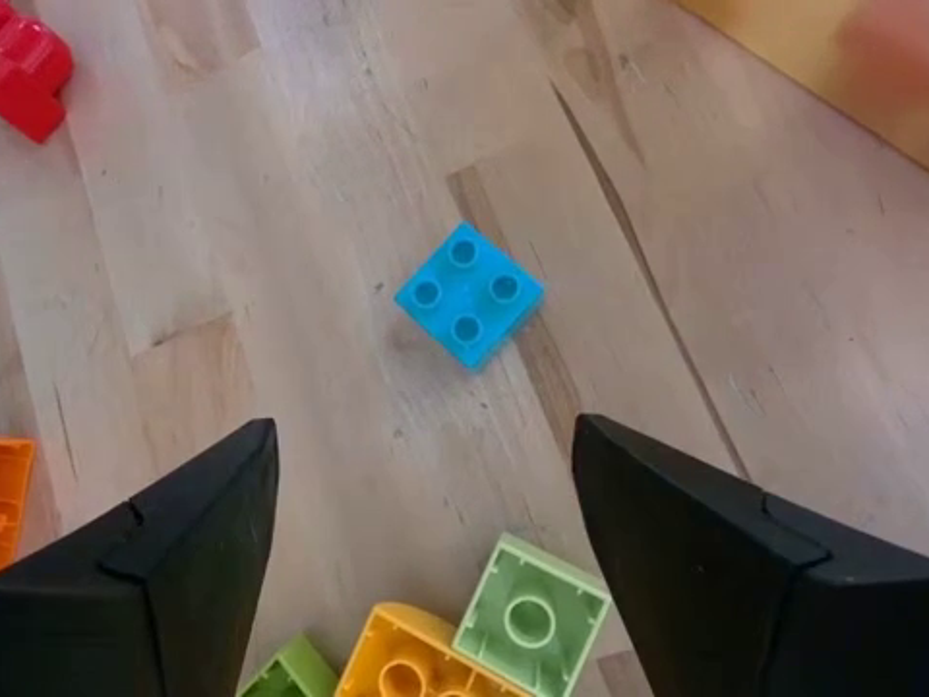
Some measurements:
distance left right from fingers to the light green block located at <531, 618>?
right by 3.1 centimetres
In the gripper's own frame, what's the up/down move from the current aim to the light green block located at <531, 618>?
down by 7.2 centimetres
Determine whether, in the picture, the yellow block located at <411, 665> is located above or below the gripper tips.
below
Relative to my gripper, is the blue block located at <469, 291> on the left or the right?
right
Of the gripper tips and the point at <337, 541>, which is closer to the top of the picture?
the gripper tips
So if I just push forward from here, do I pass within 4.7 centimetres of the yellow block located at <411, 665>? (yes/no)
no
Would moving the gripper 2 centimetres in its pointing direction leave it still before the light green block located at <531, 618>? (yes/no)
yes
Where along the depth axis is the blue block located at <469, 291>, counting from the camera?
around 18.4 centimetres
